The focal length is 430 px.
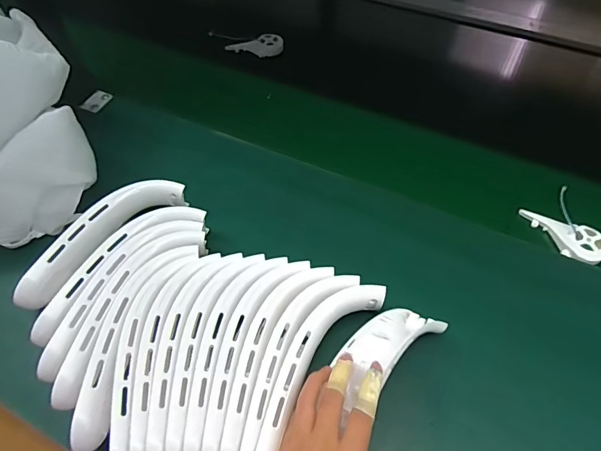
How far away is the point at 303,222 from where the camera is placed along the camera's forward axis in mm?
544

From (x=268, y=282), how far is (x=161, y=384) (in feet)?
0.425

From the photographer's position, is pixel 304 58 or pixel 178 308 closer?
pixel 178 308

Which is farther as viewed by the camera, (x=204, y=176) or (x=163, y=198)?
(x=204, y=176)

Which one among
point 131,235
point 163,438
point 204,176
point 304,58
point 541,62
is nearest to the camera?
point 163,438

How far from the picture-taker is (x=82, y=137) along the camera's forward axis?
496mm

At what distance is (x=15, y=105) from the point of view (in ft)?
1.545

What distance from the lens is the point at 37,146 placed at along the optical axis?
44.5 cm

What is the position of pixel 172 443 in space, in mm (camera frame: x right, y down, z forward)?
(-99, 168, 329)

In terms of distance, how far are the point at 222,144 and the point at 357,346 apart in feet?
1.113

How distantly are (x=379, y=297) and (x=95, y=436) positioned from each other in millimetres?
271

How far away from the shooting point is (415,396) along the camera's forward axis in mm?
410

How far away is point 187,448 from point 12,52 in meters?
0.434

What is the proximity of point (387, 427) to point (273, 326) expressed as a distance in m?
0.141

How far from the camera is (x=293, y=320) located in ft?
1.270

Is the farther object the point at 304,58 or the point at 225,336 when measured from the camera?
the point at 304,58

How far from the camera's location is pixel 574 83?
66.87 inches

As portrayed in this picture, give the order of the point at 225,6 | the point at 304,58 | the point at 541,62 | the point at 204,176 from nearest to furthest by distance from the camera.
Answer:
the point at 204,176 → the point at 225,6 → the point at 304,58 → the point at 541,62

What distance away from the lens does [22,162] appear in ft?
1.433

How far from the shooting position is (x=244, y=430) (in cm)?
33.6

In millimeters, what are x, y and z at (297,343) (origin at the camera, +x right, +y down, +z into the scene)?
(-3, 104, 376)

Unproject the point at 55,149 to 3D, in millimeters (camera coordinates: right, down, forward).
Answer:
(-266, -83, 461)

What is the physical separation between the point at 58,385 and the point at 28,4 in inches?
16.83
